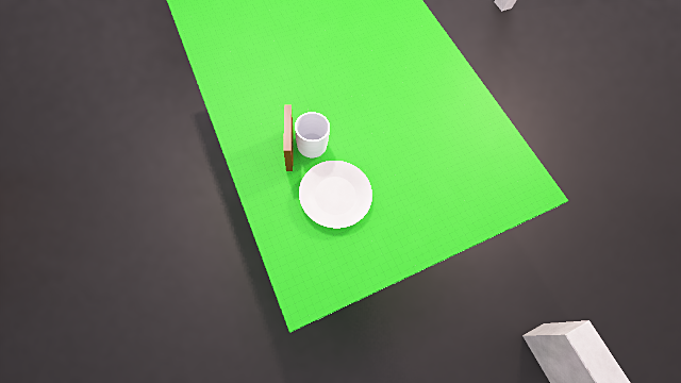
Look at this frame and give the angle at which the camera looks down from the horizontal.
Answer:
66 degrees.
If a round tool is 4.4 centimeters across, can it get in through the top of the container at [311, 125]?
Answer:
Yes.
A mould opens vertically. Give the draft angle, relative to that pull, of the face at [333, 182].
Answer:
89 degrees.
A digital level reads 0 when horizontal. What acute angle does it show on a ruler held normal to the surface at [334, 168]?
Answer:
65 degrees.
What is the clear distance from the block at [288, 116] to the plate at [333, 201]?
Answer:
4.5 centimeters.
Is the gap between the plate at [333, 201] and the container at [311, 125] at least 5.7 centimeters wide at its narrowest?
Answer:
No.
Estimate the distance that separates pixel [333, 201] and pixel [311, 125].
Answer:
26.0 centimeters.
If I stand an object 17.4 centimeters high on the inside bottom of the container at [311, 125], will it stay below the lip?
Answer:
No.
